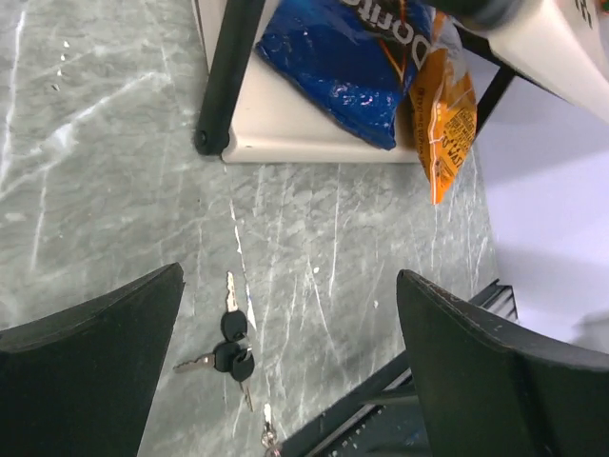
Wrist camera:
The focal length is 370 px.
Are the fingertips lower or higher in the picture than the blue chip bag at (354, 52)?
lower

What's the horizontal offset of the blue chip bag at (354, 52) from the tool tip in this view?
49 mm right

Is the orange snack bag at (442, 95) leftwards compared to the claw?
no

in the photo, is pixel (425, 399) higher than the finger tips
no

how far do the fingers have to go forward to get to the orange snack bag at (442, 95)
about 278 mm

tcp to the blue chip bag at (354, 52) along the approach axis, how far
about 256 mm

